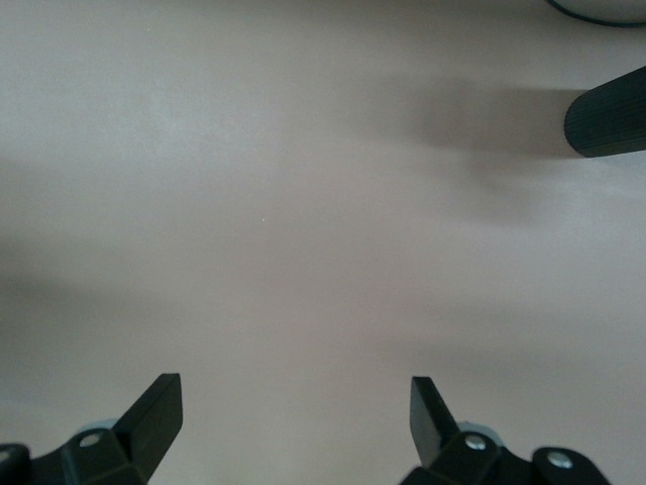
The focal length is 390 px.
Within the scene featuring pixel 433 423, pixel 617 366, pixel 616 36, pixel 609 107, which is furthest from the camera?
pixel 617 366

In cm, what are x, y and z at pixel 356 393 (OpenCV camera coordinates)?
(4.9, 23.6, 61.7)

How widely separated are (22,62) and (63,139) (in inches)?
4.83

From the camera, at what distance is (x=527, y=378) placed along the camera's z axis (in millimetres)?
602

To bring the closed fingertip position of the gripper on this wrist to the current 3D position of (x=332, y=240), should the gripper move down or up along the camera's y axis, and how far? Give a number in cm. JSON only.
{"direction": "up", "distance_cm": 6.4}

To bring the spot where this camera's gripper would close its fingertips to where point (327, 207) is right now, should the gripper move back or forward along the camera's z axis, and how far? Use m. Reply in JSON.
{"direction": "forward", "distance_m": 0.418}

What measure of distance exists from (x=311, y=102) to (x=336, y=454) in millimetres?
551

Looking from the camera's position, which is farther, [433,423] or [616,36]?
[616,36]

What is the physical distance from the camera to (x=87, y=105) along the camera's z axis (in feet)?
1.893

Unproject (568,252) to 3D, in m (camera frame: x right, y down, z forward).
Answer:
(0.361, 0.012, 0.576)

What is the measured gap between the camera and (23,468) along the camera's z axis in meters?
0.102

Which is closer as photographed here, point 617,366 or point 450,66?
point 450,66

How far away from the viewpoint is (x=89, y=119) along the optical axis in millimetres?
579

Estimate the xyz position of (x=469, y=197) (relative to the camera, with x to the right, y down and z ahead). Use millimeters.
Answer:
(212, -68, 572)

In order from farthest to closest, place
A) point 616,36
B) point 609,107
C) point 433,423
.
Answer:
point 616,36, point 609,107, point 433,423

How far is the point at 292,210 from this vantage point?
0.585m

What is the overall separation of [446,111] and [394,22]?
0.144 meters

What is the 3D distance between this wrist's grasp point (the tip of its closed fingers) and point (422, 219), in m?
0.453

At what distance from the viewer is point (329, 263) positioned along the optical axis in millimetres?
592

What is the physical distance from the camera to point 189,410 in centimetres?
63.3

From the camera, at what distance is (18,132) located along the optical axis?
58.6cm

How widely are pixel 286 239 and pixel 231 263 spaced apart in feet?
0.301

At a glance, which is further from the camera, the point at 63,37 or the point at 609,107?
the point at 63,37

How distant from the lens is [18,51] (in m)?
0.571

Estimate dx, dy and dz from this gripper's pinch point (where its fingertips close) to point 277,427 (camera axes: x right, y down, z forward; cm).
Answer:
(-6.8, 23.8, 46.6)

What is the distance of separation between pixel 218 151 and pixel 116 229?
20.2cm

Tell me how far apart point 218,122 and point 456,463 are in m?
0.563
